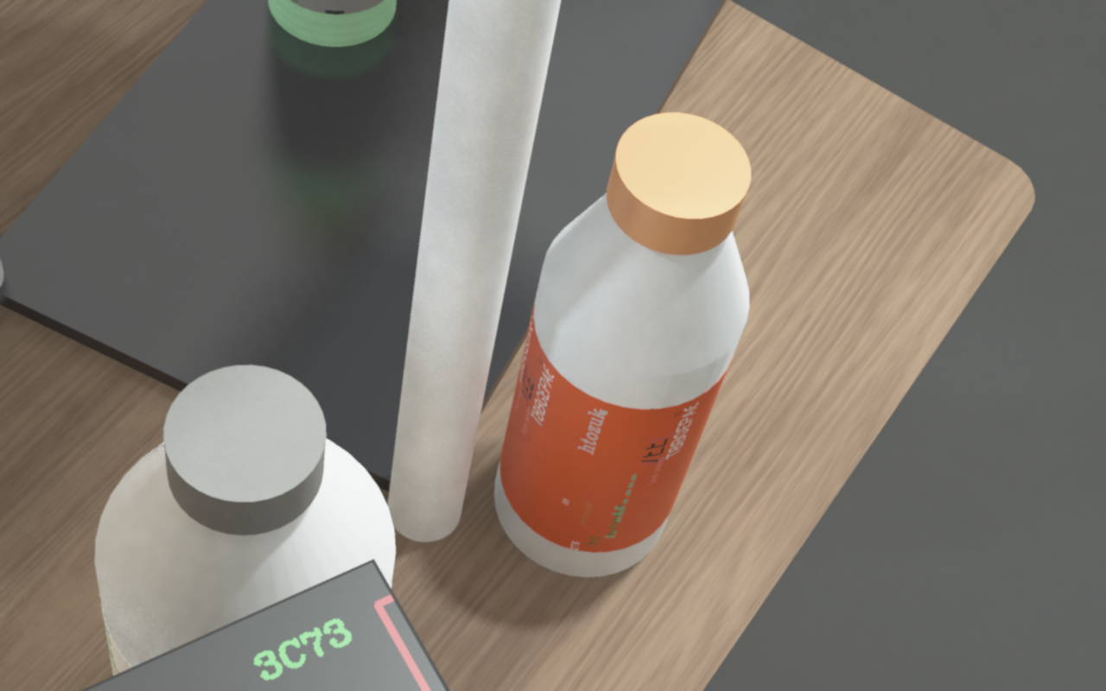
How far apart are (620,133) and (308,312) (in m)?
0.126

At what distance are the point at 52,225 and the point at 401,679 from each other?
0.305 meters

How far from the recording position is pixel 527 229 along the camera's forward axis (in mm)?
547

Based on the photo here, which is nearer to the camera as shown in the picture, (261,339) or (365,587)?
(365,587)

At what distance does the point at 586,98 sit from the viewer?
582 millimetres

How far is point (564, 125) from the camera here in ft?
1.883

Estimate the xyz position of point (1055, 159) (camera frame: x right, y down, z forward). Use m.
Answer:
(0.174, -0.065, 0.605)

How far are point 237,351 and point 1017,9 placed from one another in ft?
1.061

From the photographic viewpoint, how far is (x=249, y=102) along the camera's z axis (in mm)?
561

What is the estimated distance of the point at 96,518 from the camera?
478 millimetres

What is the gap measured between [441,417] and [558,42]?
0.203 metres

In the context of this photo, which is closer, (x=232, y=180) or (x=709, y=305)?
(x=709, y=305)

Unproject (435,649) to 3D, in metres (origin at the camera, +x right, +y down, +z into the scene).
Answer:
(-0.032, 0.082, 0.470)

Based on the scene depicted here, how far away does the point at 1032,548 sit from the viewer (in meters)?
0.515

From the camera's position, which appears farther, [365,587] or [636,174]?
[636,174]

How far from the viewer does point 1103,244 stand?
1.923 feet

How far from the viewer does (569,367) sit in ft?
1.357
